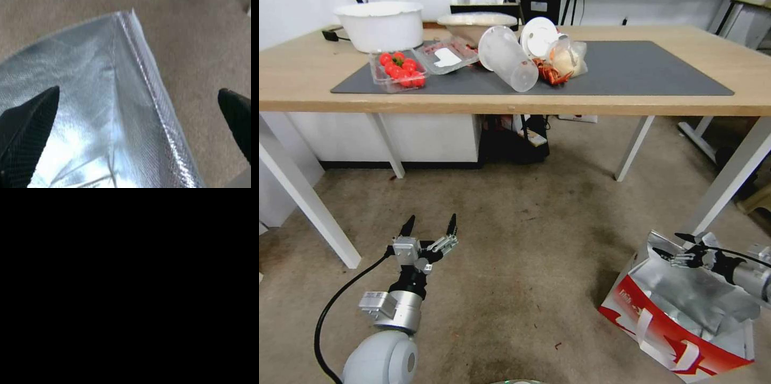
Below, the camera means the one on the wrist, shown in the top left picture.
Q1. Depth of the point at 206,128 from the viewer?
A1. 39.2 cm

Q2. does the point at 229,160 sit closer to the lens than the point at 209,97 does
Reply YES or NO.
A2. YES

Q3. How far off is the point at 206,147 from whoever took this picture?
A3. 37.3 cm

Q4. How far do you reckon the point at 206,128 is from the point at 189,2?
A4. 31.3 cm

Q5. How far does the point at 200,1 sit from the point at 229,160?
A5. 36.7 cm

